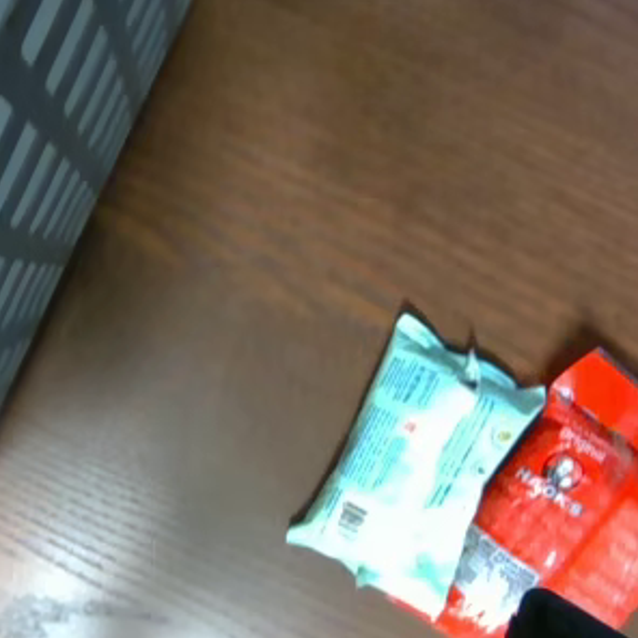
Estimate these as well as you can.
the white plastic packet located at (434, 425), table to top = 31 mm
